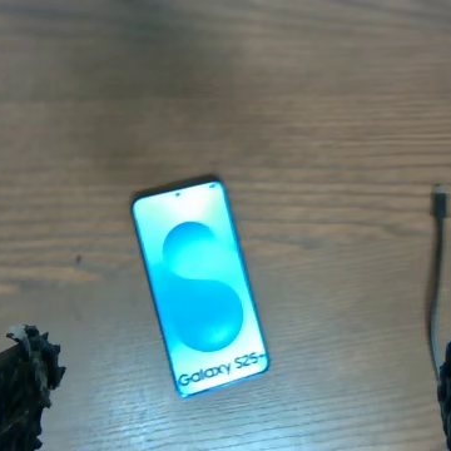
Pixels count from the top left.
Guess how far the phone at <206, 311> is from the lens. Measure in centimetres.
31.8 centimetres
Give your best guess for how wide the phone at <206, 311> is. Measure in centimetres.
7.4 centimetres
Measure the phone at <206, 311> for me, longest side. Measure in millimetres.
164 millimetres
